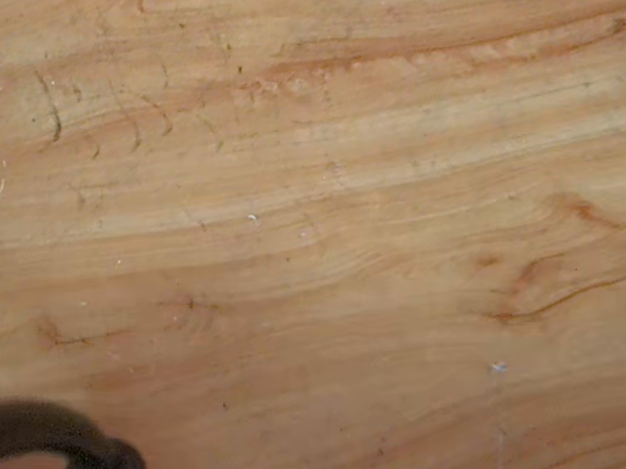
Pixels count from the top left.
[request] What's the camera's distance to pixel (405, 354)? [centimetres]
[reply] 18.1
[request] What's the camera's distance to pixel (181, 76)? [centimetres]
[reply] 20.1
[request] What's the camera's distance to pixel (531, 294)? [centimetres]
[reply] 19.9
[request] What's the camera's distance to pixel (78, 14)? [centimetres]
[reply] 20.2
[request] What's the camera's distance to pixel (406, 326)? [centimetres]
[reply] 18.4
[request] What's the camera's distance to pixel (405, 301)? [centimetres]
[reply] 18.8
